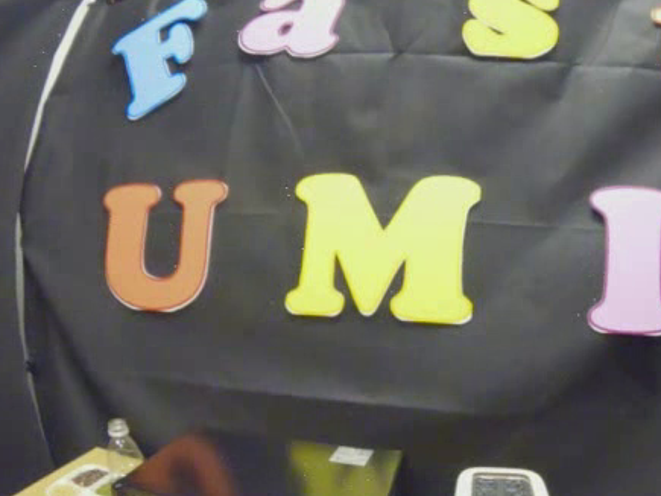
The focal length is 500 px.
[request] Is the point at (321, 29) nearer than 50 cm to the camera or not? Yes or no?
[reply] No
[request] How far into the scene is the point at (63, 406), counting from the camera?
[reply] Approximately 107.6 cm
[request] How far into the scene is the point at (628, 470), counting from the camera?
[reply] Approximately 68.3 cm
